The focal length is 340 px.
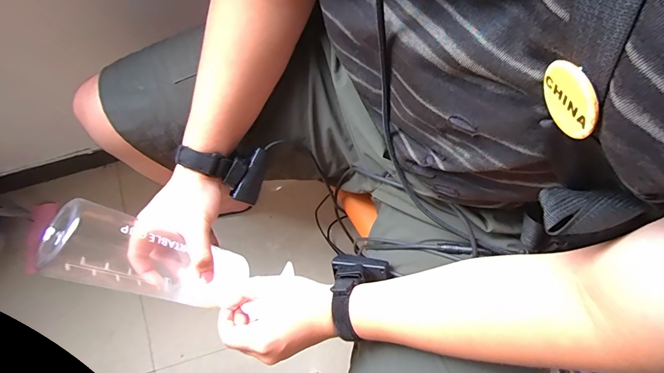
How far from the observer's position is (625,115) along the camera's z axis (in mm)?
158

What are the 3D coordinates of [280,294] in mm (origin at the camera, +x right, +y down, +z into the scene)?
(-60, 126, 402)

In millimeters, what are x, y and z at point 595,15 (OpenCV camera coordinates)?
(118, -77, 154)

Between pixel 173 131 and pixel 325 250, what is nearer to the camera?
pixel 173 131

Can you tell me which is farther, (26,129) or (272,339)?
(26,129)

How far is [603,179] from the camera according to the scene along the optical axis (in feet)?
0.787

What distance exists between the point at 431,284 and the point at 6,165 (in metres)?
1.088

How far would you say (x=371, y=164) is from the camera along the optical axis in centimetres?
40.3

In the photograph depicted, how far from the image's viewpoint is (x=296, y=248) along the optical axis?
1.451 meters

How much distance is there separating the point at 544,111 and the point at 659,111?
0.075 meters

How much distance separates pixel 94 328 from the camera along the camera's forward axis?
0.922 metres

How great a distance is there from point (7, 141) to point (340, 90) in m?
0.890

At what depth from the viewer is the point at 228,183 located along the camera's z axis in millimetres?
403

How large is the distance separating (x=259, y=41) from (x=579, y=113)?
0.942ft

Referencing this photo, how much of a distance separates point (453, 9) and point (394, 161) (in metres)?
0.151

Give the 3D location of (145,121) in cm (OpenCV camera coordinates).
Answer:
(-23.0, -8.0, 42.2)

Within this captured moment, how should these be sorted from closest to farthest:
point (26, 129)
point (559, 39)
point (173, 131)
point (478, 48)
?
point (559, 39)
point (478, 48)
point (173, 131)
point (26, 129)

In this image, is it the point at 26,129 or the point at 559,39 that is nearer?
the point at 559,39

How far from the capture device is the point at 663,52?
5.30 inches

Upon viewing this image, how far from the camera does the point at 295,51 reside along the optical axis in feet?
1.298

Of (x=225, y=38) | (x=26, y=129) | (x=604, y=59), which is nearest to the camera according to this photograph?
(x=604, y=59)

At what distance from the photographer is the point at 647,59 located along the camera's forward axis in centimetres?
14.0

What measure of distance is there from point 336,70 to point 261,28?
90mm
